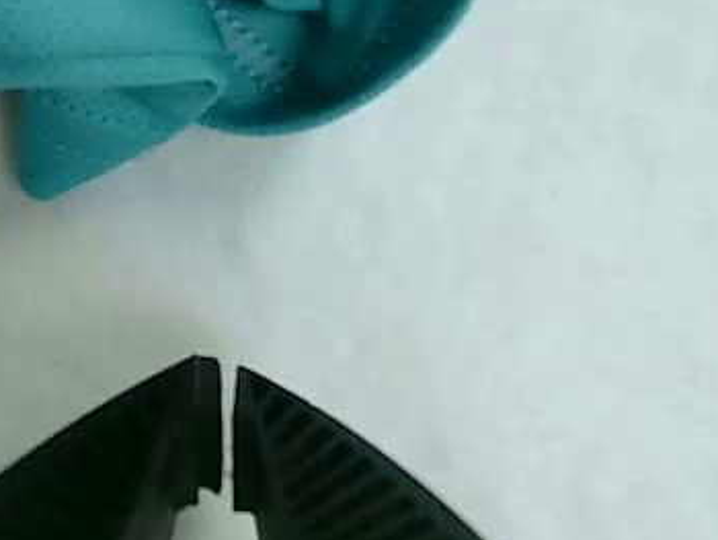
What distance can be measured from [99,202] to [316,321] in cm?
3.8

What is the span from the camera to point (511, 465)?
0.464 feet

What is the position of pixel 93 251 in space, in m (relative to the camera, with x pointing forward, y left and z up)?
(0.138, 0.041, 0.003)

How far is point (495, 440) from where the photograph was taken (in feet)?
0.46

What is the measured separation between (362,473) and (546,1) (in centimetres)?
8.3

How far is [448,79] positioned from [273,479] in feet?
0.23

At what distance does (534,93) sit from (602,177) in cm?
1.7

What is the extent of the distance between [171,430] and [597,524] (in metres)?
0.07

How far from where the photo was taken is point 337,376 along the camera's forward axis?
14.1 cm

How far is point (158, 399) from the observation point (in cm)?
12.1

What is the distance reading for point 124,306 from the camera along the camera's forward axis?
5.47 inches

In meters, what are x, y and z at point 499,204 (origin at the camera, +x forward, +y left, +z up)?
(0.145, -0.022, 0.010)

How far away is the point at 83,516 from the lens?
95 mm

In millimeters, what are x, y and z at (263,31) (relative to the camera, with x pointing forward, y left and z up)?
(134, 14, 35)

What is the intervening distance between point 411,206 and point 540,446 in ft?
0.13

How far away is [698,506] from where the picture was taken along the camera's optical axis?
143 millimetres

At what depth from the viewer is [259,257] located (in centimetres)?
14.1

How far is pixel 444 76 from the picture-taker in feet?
0.48
